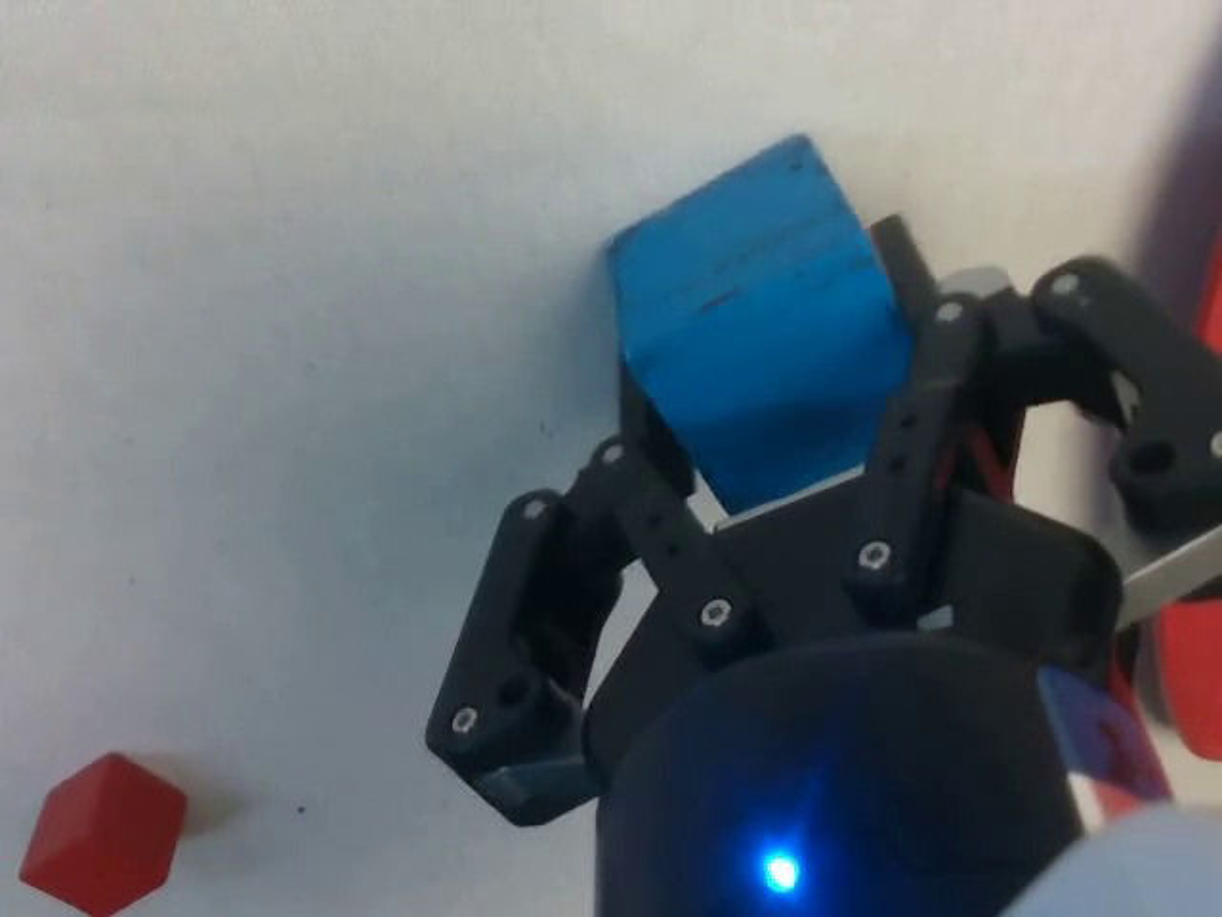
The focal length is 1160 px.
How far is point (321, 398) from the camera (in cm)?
27.4
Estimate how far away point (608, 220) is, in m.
0.255
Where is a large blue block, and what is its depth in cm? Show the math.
Location: (745, 390)
Endpoints: (652, 397), (880, 268)
Apparent size = sqrt((880 - 652)^2 + (397 - 268)^2) = 262 px
True size: about 4.7 cm
Depth = focal length * true size / apparent size = 1160 * 4.7 / 262 = 20.8 cm
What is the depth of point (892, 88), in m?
0.245
